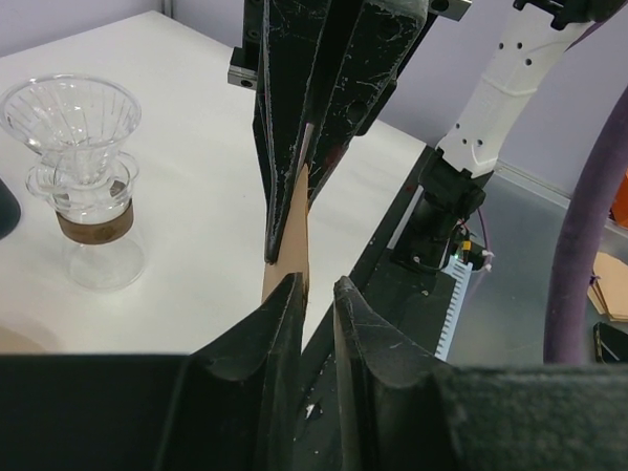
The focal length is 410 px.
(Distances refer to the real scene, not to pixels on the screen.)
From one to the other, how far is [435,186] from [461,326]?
0.193m

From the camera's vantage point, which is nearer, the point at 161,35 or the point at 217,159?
the point at 217,159

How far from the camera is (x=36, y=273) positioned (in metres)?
0.460

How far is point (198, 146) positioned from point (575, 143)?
0.689 m

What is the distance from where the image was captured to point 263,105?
187 mm

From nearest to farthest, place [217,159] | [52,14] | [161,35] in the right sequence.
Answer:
1. [217,159]
2. [52,14]
3. [161,35]

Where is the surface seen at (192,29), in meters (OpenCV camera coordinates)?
(-0.280, -0.473, 0.932)

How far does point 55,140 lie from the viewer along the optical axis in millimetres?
354

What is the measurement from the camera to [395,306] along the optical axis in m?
0.543

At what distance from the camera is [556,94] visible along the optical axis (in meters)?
0.732

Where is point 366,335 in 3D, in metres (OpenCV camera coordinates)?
(0.011, 0.022, 0.090)

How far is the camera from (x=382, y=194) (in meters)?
0.701

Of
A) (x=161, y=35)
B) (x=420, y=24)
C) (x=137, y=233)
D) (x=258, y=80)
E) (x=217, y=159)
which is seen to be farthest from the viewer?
(x=161, y=35)

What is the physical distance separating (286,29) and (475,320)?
518 mm

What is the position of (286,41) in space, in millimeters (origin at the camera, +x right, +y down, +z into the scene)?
(-9, -66, 139)

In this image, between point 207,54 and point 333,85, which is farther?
point 207,54

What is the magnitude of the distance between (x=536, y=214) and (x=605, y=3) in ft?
1.519

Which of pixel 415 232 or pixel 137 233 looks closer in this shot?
pixel 137 233

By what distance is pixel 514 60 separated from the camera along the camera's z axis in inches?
16.90

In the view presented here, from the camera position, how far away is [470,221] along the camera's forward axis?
0.703 metres

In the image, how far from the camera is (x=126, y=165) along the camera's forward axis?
39.8 cm

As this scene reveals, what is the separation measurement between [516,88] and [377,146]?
0.363 meters

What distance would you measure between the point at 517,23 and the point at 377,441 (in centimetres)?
47.7
